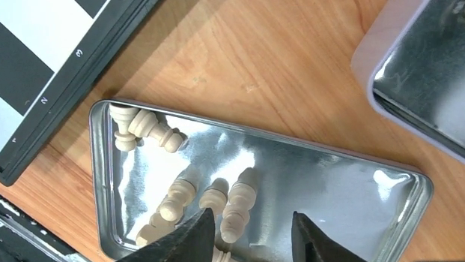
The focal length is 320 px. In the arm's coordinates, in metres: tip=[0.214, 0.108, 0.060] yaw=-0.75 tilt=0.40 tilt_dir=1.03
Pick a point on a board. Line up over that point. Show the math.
Board: pixel (34, 48)
Spot straight below the gripper: (261, 171)
Gap right in the picture ~ -0.105 m
Gap up in the picture ~ 0.072 m
Picture right, in the arm's axes = (cos(yaw), sin(yaw)) = (cos(-0.75), sin(-0.75)) = (0.732, -0.682)
Picture up, in the arm's axes = (-sin(yaw), cos(yaw)) = (0.682, 0.732)
Move = gap right * picture right + gap up * picture up = -0.105 * (0.732, -0.682) + 0.072 * (0.682, 0.732) = (-0.028, 0.124) m
Target = tip + move = (0.214, 0.108) + (-0.028, 0.124) = (0.186, 0.232) m
Length of the move = sqrt((-0.028)**2 + 0.124**2) = 0.127 m
Already lined up (within 0.02 m)? 0.127 >= 0.02, so no
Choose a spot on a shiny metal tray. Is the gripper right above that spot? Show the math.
Shiny metal tray: pixel (361, 194)
Spot straight below the gripper: (261, 171)
Gap right in the picture ~ 0.059 m
Gap up in the picture ~ -0.012 m
Picture right, in the arm's axes = (cos(yaw), sin(yaw)) = (cos(-0.75), sin(-0.75)) = (0.732, -0.682)
Picture up, in the arm's axes = (-sin(yaw), cos(yaw)) = (0.682, 0.732)
Move = gap right * picture right + gap up * picture up = 0.059 * (0.732, -0.682) + (-0.012) * (0.682, 0.732) = (0.035, -0.049) m
Target = tip + move = (0.214, 0.108) + (0.035, -0.049) = (0.249, 0.059) m
Length of the move = sqrt(0.035**2 + (-0.049)**2) = 0.060 m
Lined up (within 0.02 m)? 0.060 >= 0.02, so no
